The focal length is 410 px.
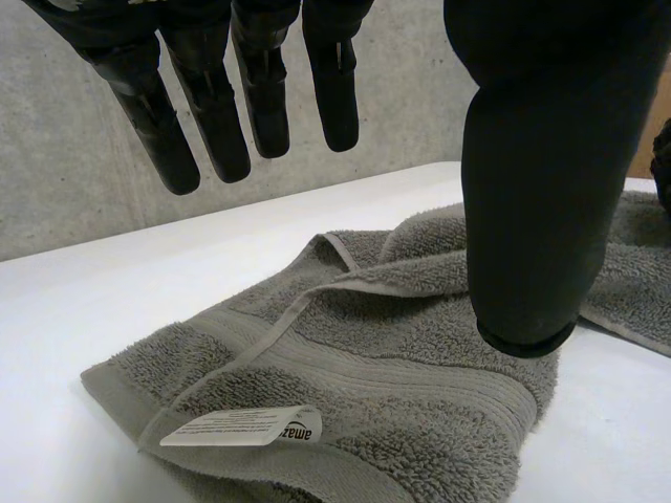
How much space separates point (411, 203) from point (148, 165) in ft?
1.300

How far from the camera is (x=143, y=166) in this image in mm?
584

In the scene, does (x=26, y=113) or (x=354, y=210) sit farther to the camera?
(x=354, y=210)

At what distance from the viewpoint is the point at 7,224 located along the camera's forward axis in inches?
20.06

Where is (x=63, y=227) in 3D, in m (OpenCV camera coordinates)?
(-0.365, -0.036, 0.545)

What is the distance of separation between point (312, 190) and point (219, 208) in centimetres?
17.6

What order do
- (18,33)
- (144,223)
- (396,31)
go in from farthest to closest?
1. (396,31)
2. (144,223)
3. (18,33)

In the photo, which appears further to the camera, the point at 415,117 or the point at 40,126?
the point at 415,117

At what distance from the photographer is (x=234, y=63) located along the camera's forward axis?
2.039ft

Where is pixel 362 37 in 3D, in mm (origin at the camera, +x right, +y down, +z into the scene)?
(46, -393, 738)

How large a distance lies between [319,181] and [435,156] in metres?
0.314

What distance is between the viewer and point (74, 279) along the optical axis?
46.6 centimetres

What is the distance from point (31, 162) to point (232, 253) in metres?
0.274

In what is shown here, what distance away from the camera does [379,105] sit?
31.43 inches

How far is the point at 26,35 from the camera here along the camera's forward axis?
478 mm

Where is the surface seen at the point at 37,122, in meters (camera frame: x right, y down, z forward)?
(-0.369, -0.164, 0.502)

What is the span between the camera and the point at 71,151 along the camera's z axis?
20.86 inches

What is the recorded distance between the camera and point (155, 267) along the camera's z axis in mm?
489

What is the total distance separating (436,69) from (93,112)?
65.4cm

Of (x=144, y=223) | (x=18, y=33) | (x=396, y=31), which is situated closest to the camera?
(x=18, y=33)

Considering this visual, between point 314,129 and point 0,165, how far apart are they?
450 millimetres

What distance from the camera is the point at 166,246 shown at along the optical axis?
1.770 ft
